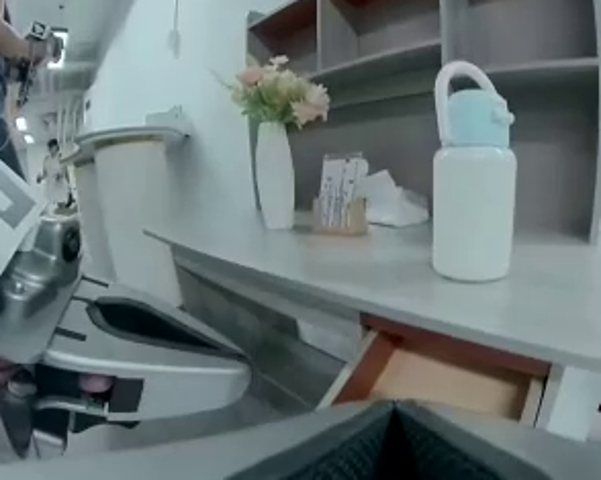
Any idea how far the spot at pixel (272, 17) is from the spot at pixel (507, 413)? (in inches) 39.5 inches
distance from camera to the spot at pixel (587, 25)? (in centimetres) 31.9 centimetres
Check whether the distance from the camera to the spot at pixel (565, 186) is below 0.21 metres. Nope
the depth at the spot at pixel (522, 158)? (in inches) 18.7 inches
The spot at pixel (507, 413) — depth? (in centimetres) 23.3 centimetres
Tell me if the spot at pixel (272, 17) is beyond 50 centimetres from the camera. Yep
